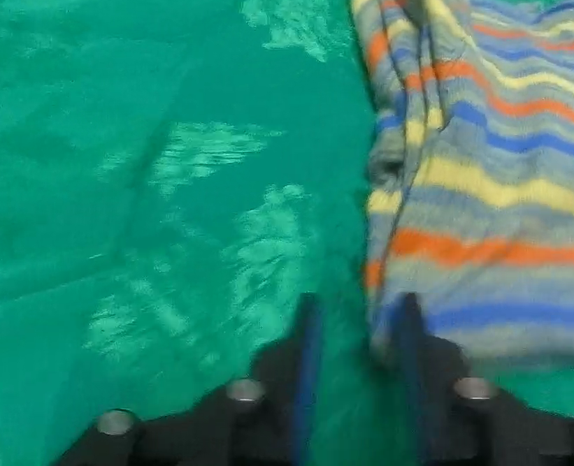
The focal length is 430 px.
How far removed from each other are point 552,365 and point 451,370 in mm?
76

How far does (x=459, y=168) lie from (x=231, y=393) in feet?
0.363

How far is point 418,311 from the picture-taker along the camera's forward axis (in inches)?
4.26

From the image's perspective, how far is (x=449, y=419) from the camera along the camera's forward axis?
0.072 meters

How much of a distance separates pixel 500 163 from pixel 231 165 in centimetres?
10.6

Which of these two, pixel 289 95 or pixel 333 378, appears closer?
pixel 333 378

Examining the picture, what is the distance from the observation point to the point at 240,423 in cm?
7.6

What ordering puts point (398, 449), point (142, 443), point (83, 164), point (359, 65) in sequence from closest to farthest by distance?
point (142, 443)
point (398, 449)
point (83, 164)
point (359, 65)

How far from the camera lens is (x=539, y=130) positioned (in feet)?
0.513

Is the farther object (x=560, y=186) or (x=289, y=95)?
(x=289, y=95)

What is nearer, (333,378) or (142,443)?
(142,443)

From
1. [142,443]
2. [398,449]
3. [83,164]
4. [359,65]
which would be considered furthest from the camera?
[359,65]

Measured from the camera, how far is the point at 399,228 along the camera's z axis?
0.139 metres

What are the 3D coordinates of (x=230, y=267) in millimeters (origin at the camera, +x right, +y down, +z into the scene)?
(-19, 12, 146)

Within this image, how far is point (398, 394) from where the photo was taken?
0.129 m

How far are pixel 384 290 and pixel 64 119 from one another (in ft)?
0.496

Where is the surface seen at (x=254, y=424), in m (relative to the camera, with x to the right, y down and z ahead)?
(-0.007, 0.037, 0.077)

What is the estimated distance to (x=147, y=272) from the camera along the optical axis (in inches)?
5.56

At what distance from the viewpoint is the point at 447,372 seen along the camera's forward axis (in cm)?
8.5

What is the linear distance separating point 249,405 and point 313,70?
0.166 meters

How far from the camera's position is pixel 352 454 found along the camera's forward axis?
0.391ft

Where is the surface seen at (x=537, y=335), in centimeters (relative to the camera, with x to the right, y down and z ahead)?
(8.1, 3.6, 12.2)

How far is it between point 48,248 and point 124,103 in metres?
0.074
